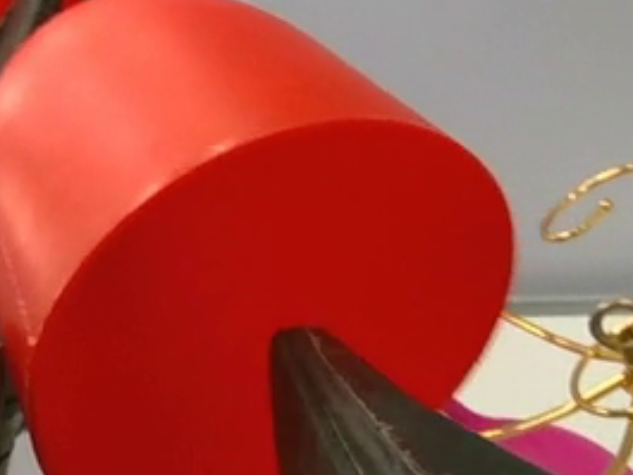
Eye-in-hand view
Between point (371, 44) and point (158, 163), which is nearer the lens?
point (158, 163)
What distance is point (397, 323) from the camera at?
15.2 cm
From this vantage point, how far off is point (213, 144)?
12.1 cm
